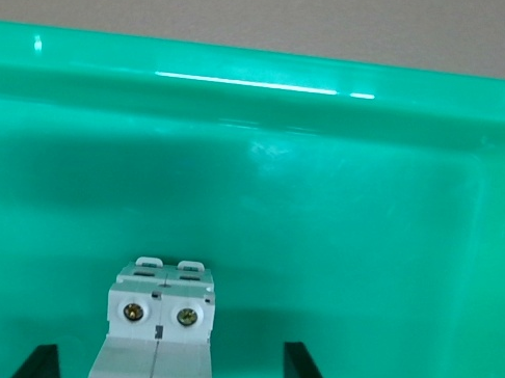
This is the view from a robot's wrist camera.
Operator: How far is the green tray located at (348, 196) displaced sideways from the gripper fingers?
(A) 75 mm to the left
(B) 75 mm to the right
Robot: (B) 75 mm to the right
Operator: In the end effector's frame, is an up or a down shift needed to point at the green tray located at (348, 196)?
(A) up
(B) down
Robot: (A) up
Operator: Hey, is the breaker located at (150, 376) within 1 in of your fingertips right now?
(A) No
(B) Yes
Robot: (A) No
